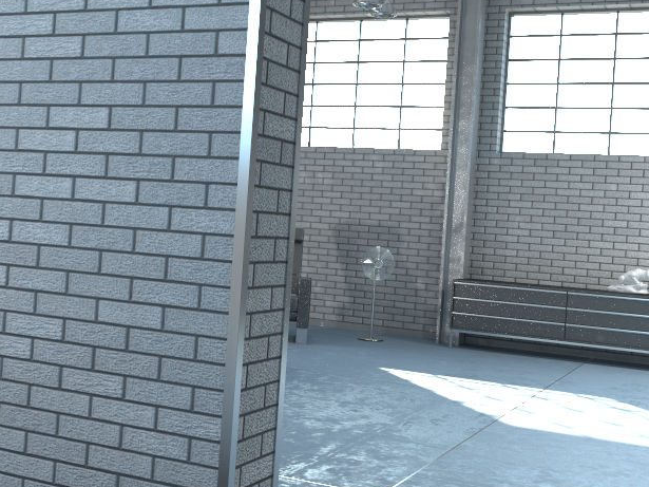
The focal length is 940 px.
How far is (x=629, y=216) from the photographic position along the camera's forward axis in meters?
9.15

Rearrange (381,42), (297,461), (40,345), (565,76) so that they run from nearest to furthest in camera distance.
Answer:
(40,345)
(297,461)
(565,76)
(381,42)

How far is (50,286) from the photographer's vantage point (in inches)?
113

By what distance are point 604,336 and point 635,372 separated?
0.45m

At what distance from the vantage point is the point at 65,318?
2.84 metres

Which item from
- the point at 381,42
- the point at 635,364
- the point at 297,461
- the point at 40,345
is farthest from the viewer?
the point at 381,42

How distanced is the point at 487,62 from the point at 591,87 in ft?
3.57

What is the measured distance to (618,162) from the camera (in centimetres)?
919

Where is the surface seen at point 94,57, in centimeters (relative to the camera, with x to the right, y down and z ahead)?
(-69, -56, 280)

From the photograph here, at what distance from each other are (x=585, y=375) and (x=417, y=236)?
2.65 metres

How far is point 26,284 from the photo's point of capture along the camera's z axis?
9.52 ft

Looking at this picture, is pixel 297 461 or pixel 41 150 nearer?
pixel 41 150

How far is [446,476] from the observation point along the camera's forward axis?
4394mm

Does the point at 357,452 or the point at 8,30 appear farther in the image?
the point at 357,452

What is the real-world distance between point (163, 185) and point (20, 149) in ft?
1.80

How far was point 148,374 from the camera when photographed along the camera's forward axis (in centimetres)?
271

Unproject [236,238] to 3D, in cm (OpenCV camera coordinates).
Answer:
(-24, -1, 259)

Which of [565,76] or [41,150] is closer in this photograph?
[41,150]

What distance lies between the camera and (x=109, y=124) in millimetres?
2780

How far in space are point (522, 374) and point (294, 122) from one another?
553cm

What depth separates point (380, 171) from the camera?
10.2m

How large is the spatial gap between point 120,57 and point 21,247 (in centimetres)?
68

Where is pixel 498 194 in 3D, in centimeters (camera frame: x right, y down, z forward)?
(180, -50, 969)
